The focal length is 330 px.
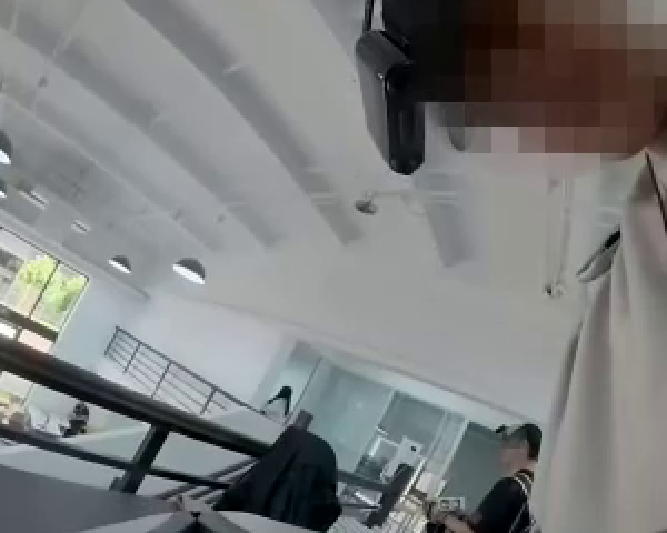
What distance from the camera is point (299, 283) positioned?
16.532 feet

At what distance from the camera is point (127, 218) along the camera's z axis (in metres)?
5.715

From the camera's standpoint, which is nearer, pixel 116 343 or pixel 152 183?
pixel 152 183

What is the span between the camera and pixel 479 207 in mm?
3343

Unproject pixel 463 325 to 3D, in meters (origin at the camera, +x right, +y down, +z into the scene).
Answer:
(1.465, 0.604, 3.897)

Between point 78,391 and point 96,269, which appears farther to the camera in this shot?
point 96,269

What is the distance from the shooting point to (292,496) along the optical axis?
3.283 feet

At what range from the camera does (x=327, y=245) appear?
512.0cm

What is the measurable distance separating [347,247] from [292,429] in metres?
3.928

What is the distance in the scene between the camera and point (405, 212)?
385.9cm

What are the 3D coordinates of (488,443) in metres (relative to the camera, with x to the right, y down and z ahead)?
(2.139, 2.116, 4.126)

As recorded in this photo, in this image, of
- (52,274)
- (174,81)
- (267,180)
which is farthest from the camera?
(52,274)

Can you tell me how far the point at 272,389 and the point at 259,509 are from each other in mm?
4097

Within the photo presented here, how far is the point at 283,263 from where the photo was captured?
5.336 meters

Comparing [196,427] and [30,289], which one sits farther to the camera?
[30,289]

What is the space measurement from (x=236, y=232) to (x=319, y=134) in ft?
8.398

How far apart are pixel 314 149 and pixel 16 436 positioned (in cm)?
360.1

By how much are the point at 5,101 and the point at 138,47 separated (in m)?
2.599

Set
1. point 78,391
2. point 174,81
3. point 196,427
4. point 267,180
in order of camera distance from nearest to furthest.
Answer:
point 78,391 → point 196,427 → point 174,81 → point 267,180

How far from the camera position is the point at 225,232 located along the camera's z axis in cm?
554.7

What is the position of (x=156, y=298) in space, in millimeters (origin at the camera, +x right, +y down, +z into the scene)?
(-3572, 566, 6248)

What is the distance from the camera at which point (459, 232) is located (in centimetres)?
373.6

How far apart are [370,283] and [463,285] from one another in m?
1.138
